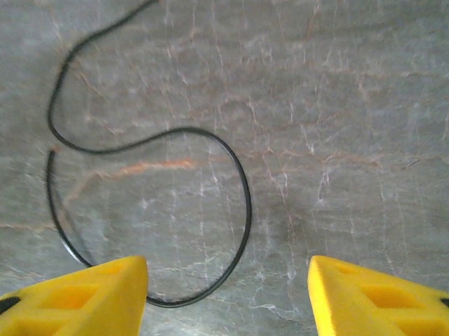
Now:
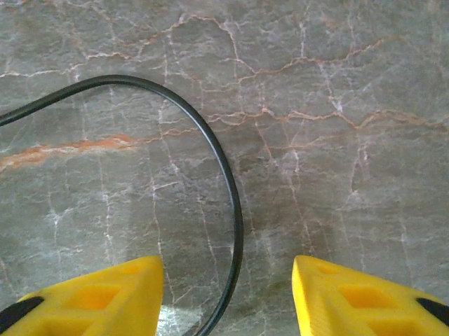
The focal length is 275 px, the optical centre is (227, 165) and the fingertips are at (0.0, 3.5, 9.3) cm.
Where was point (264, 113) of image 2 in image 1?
[268, 151]
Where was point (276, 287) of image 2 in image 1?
[270, 257]
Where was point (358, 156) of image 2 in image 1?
[323, 178]
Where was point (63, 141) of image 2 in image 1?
[155, 161]
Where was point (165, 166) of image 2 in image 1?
[210, 178]
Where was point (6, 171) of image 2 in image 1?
[122, 175]
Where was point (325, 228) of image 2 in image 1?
[302, 221]
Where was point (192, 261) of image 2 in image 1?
[220, 235]
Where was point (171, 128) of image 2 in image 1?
[215, 157]
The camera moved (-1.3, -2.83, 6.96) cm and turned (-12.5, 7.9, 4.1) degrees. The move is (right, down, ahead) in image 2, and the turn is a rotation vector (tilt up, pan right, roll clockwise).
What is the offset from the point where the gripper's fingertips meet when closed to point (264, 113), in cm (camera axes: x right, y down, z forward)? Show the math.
Same point in image 1: (268, 151)
Lens distortion: small
Corrected for the turn = (268, 151) rotated by (12.5, -7.9, -4.1) degrees = (227, 88)
Parallax in x = 227 − 264 = -37 px
Pixels from centre = 227 − 227 = 0 px
Depth = (focal length × move right − pixels from centre × move ahead) ÷ parallax = (275 × (-1.3) − 0 × 6.96) ÷ (-37) = (-357.5 − 0) ÷ (-37) = -357.5 ÷ (-37) = 9.7 cm
Right of the camera = (x − centre x) × depth ÷ focal length = (264 − 227) × 9.7 ÷ 275 = 1.3 cm
Down from the camera = (y − centre y) × depth ÷ focal length = (113 − 165) × 9.7 ÷ 275 = -1.8 cm
From the fingertips = (right, down, depth) − fingertips = (1.3, -1.8, 9.7) − (0.0, 3.5, 9.3) = (1.3, -5.3, 0.4) cm
Would the fingertips close on that exact spot? no
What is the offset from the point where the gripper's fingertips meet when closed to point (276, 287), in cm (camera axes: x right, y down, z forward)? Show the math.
Same point in image 1: (270, 257)
Lens distortion: small
Corrected for the turn = (270, 257) rotated by (12.5, -7.9, -4.1) degrees = (235, 191)
Parallax in y = 191 − 287 = -96 px
Pixels from centre = 191 − 165 = 26 px
Depth = (focal length × move down − pixels from centre × move ahead) ÷ parallax = (275 × (-2.83) − 26 × 6.96) ÷ (-96) = (-778.25 − 180.96) ÷ (-96) = -959.21 ÷ (-96) = 10.0 cm
Right of the camera = (x − centre x) × depth ÷ focal length = (276 − 227) × 10.0 ÷ 275 = 1.8 cm
Down from the camera = (y − centre y) × depth ÷ focal length = (287 − 165) × 10.0 ÷ 275 = 4.4 cm
From the fingertips = (right, down, depth) − fingertips = (1.8, 4.4, 10.0) − (0.0, 3.5, 9.3) = (1.8, 0.9, 0.7) cm
Would the fingertips close on that exact spot? maybe
